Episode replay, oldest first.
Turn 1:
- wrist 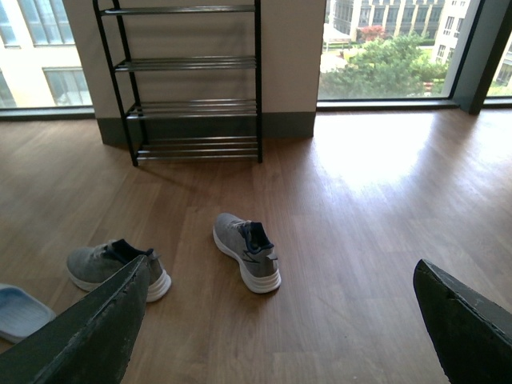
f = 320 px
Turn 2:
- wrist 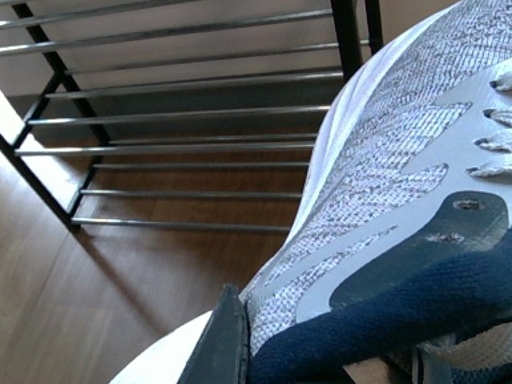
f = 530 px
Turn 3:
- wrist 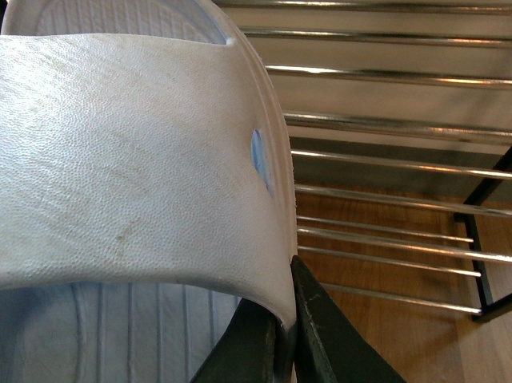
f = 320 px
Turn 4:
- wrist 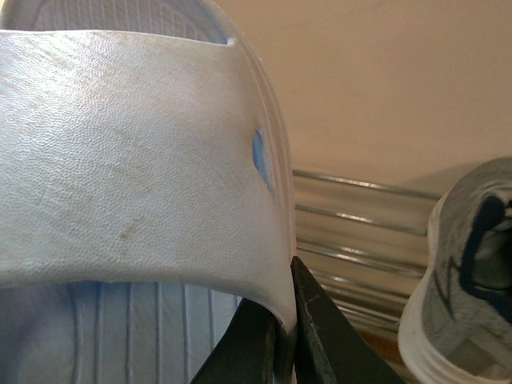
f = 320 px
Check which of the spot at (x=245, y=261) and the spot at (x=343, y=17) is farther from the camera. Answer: spot at (x=343, y=17)
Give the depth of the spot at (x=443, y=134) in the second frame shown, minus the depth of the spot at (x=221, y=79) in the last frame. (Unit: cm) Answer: 3.4
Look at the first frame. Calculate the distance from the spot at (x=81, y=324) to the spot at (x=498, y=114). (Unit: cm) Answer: 211.9
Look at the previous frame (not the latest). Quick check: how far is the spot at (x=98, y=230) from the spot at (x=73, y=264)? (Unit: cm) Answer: 0.7
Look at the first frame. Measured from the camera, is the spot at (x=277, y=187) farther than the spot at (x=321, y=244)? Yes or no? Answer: Yes.
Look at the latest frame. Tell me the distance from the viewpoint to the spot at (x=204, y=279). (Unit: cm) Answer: 6.0
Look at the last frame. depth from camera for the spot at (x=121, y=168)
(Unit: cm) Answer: 6.1
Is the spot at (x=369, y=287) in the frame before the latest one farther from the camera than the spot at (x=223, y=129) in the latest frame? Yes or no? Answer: Yes.
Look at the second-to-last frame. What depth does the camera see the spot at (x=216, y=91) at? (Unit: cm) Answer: 8.2
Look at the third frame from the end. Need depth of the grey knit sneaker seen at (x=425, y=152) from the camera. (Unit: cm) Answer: 11.3
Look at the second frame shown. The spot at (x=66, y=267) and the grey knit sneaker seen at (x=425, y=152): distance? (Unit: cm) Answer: 92.8
